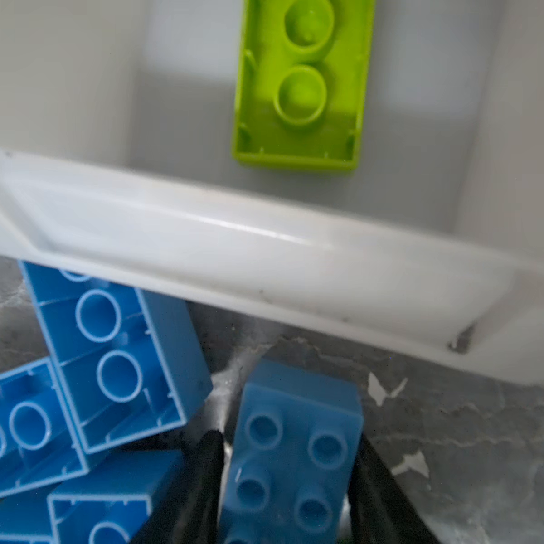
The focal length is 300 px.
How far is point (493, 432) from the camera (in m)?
0.09
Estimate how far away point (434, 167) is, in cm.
8.3
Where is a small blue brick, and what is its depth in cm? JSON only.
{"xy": [293, 466], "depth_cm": 7.9}
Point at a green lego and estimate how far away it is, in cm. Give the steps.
Pixel: (300, 85)
Opposite edges: (238, 75), (365, 87)
Span in the image = sqrt((365 - 238)^2 + (87 - 75)^2) = 128 px
Real span: about 3.1 cm
Depth = focal length * real span / span in the image = 300 * 3.1 / 128 = 7.3 cm
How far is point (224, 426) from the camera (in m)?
0.10
